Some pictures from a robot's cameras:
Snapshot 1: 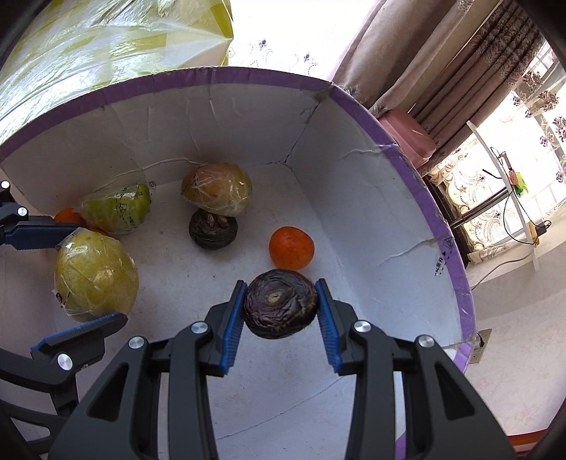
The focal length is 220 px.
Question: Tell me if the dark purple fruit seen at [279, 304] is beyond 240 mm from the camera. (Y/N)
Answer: N

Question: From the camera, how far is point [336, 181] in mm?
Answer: About 199 mm

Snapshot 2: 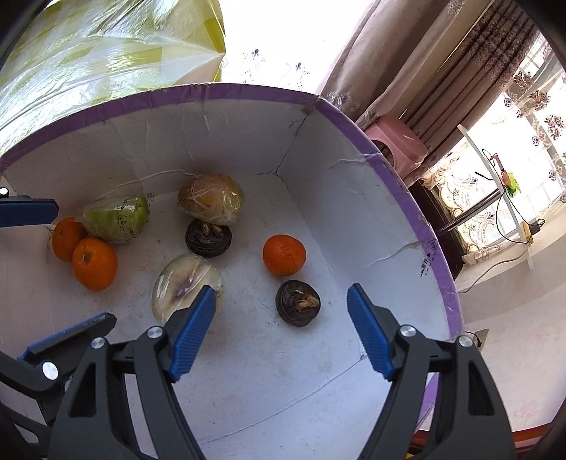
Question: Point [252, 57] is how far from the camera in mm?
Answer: About 710 mm

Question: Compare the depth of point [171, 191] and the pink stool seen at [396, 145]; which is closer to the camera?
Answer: Point [171, 191]

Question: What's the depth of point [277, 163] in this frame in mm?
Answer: About 246 mm

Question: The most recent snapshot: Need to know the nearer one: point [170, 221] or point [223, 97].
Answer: Point [223, 97]

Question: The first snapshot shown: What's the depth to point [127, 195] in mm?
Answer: About 122 mm

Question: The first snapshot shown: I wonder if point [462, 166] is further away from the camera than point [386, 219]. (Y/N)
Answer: Y

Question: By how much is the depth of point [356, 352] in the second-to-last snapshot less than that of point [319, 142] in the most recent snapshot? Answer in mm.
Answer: 127 mm

